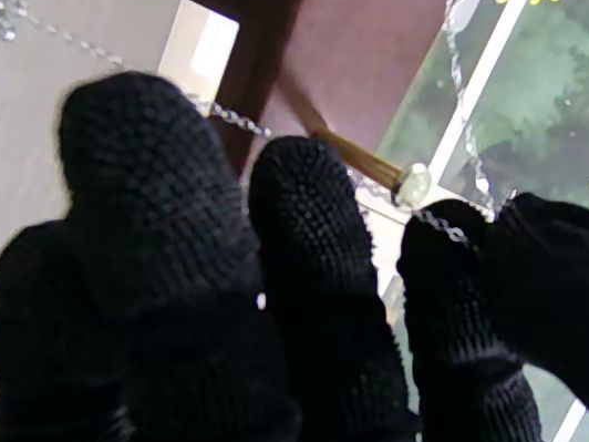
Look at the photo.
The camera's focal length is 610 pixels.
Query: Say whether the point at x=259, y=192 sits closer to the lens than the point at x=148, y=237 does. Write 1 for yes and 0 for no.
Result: 0
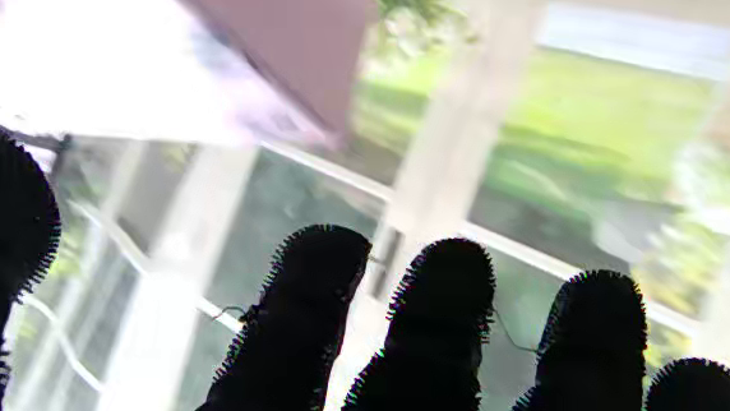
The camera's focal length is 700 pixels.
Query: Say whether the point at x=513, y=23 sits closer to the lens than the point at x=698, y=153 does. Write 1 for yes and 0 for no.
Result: 0
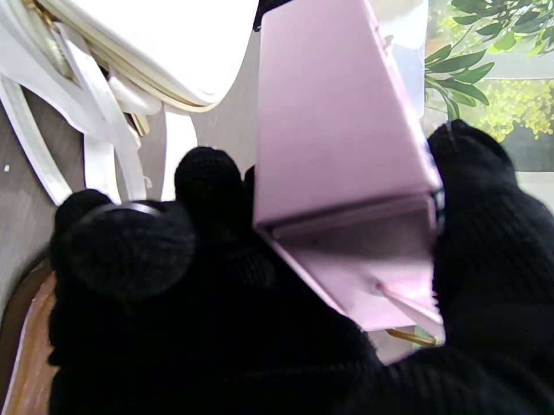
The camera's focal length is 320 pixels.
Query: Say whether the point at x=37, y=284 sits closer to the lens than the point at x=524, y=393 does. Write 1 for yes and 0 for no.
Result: 0
